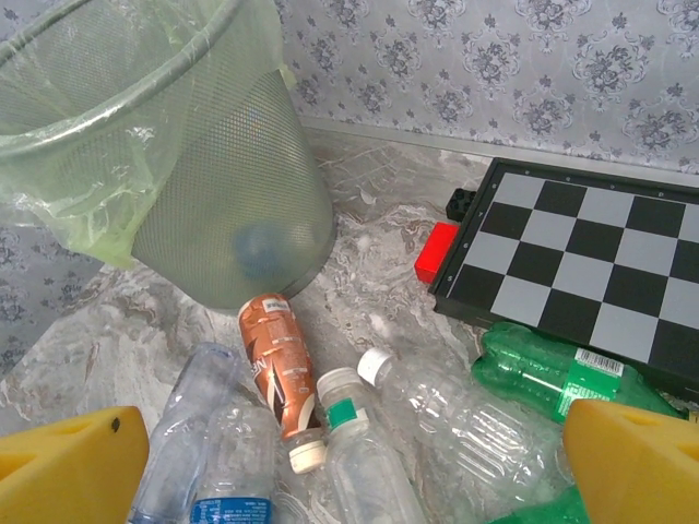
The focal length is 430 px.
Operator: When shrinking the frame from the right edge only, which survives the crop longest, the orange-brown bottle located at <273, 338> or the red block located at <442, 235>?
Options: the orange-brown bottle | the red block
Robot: the orange-brown bottle
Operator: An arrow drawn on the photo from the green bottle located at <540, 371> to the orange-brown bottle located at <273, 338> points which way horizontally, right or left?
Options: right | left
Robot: left
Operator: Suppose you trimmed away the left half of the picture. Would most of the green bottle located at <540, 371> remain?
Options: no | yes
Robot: yes
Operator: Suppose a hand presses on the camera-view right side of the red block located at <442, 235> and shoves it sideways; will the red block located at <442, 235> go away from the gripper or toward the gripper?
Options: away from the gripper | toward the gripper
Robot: toward the gripper
